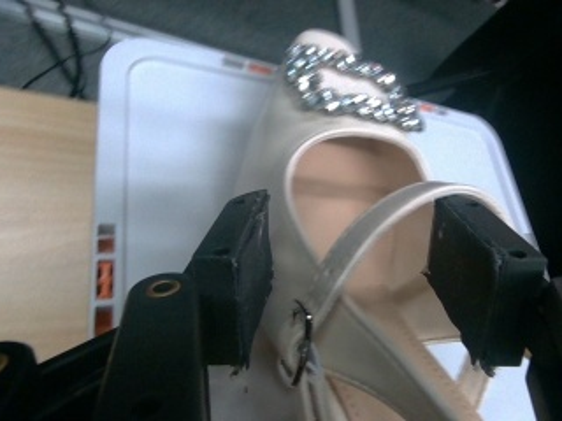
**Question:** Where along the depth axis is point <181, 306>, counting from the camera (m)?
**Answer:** 0.066

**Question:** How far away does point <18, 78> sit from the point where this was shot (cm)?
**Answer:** 93.4

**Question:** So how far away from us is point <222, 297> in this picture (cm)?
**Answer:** 7.6

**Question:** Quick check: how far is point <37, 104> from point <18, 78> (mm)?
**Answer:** 783

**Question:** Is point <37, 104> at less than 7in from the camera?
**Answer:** no

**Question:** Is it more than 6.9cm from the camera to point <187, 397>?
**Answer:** no

